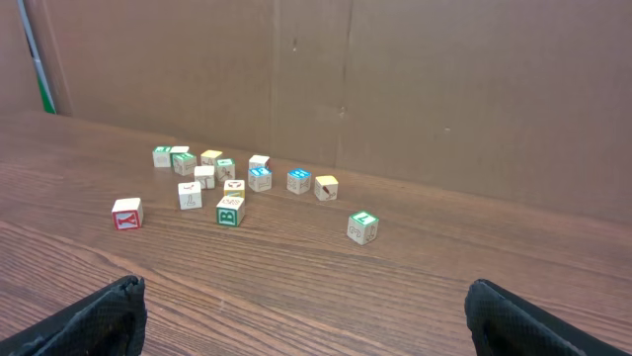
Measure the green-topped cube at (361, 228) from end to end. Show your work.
True size ~ 4.2 cm
Endpoints: (360, 243), (364, 212)
Size in pixels = sqrt((364 - 360)**2 + (243 - 212)**2) = 31 px
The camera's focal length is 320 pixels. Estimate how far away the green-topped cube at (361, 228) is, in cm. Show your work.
Depth = focal length * true size / size in pixels = 320 * 4.2 / 31 = 43.4 cm
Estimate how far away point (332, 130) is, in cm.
63.2
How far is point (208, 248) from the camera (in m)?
0.399
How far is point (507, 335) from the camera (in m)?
0.077
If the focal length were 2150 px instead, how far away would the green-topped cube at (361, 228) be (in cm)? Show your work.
Depth = focal length * true size / size in pixels = 2150 * 4.2 / 31 = 291.3 cm
